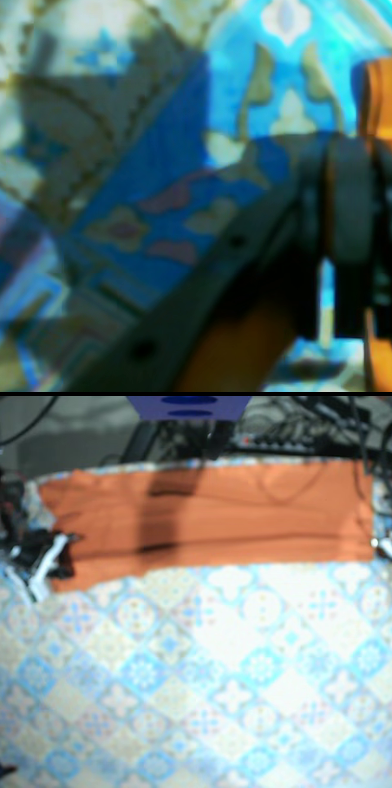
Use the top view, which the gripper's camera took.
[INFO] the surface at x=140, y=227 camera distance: 13.8 cm
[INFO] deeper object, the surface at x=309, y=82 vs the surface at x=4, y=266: The surface at x=4, y=266
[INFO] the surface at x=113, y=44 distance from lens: 12.3 cm
